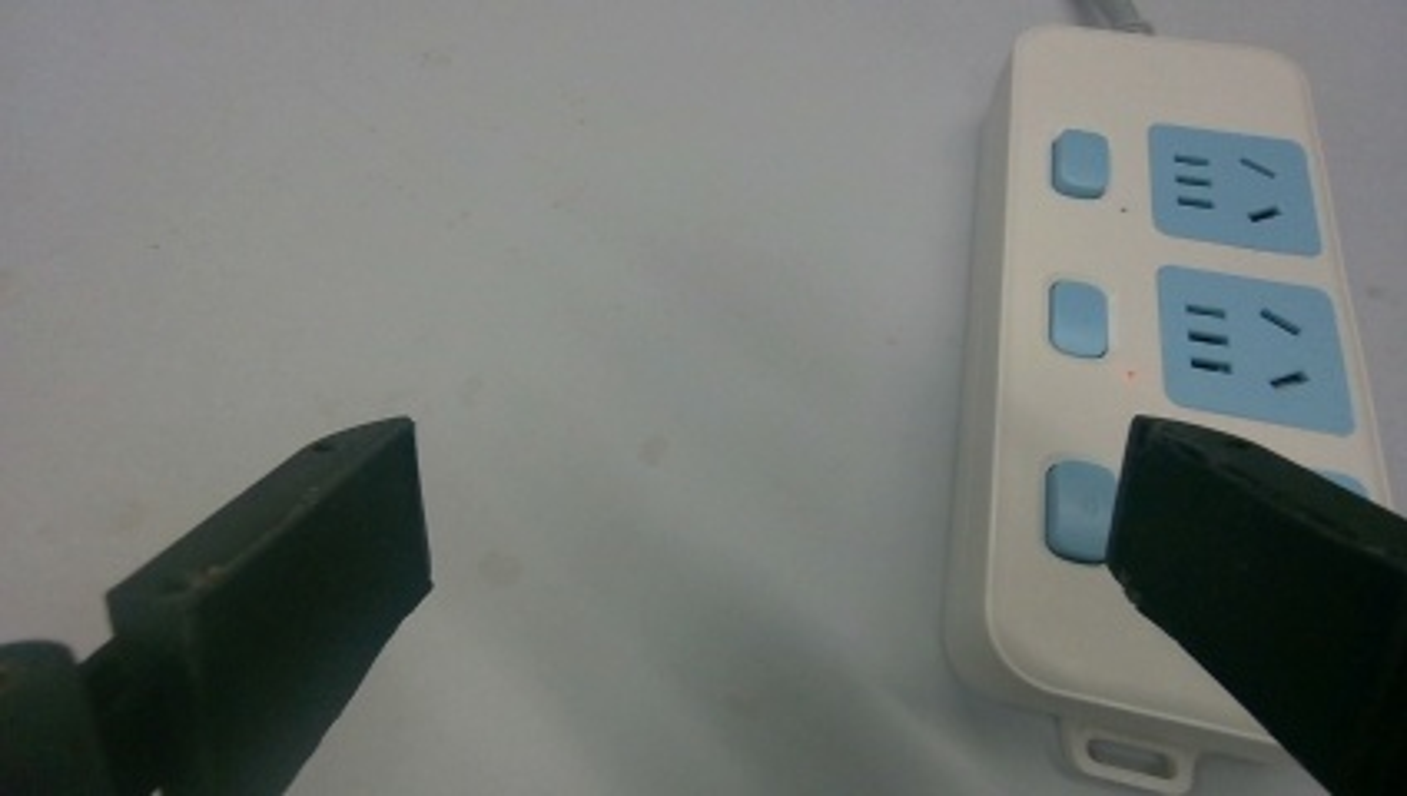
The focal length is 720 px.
(1) How far is it from the small blue switch at (1083, 147) over to the power strip at (1159, 303)? (in cm) A rough figure will do. Write numbers in words.
Solution: Four centimetres.
(2) depth of the small blue switch at (1083, 147)
(in cm) A rough figure will do. Write numbers in words.
Solution: Sixteen centimetres.
(3) Let me know the depth of the power strip at (1159, 303). (in cm) A rough figure will do. Write numbers in words.
Solution: Fifteen centimetres.
